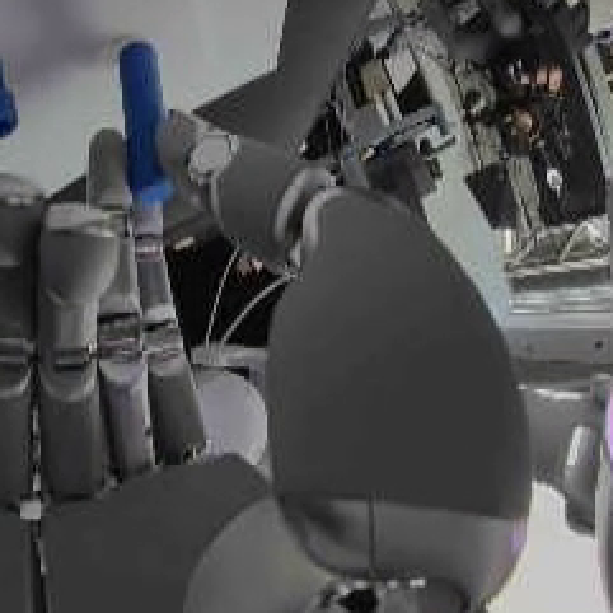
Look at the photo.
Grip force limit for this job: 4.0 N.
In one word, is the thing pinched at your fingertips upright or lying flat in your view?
Upright

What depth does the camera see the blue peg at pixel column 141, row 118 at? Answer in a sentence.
From where the picture was taken, the blue peg at pixel column 141, row 118 is about 103 mm away.

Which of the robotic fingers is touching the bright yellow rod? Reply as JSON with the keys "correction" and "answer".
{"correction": "The rod is blue, not yellow.", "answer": "The thumb tip is touching the blue rod."}

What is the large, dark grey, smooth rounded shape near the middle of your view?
It looks like the base of a robotic hand's thumb, covered by a smooth grey shell.

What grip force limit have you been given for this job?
The grip force limit for this job is 4.0 N.

